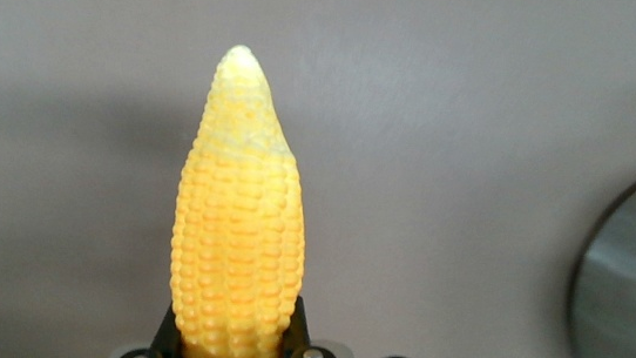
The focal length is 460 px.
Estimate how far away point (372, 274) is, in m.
0.325
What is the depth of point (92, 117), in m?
0.314
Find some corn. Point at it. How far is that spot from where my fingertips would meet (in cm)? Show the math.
Where the fingertips would meet: at (238, 318), depth ≈ 16.4 cm
Corn: at (237, 242), depth ≈ 12.8 cm
Ahead = object depth - fingertip depth = 12.8 - 16.4 = -3.6 cm
Right of the fingertips ≈ 0.2 cm
Down from the fingertips ≈ -3.5 cm
Straight-line distance = sqrt(ahead^2 + right^2 + down^2) = sqrt((-3.6)^2 + 0.2^2 + (-3.5)^2) = 5.0 cm
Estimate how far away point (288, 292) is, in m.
0.132
